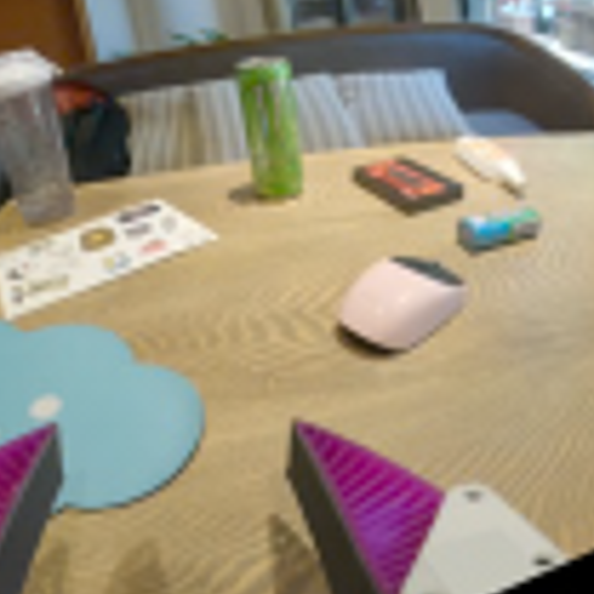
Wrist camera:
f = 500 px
**Question:** The paper sheet at pixel x=99, y=259 — depth (mm)? Roughly is fine. Reply in plain English.
**Answer:** The z-distance from the camera to the paper sheet at pixel x=99, y=259 is 463 millimetres.

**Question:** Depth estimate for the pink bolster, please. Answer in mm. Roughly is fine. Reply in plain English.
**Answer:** I can't answer that: there isn't a pink bolster in the photo.

**Question:** Which of pixel x=294, y=77 or pixel x=482, y=139 is the shorter distance from the camera? Reply in plain English.
**Answer:** Checking pixel x=294, y=77 against pixel x=482, y=139, the one with less depth is pixel x=482, y=139.

**Question:** Where in the image do you see the green bottle, and how far from the camera (in mm)?
**Answer:** x=271, y=128, 510 millimetres

**Question:** Give a pixel on the pale pink-white mouse, and its distance along the optical axis in mm.
**Answer:** x=396, y=305, 322 millimetres

**Question:** If I drew a straight line from pixel x=282, y=202 to the round light-blue mouse mat at pixel x=8, y=419, how long would it be (mm)? Roughly is fine. Reply in plain English.
**Answer:** In the real scene, pixel x=282, y=202 and the round light-blue mouse mat at pixel x=8, y=419 are separated by 370 millimetres, point to point.

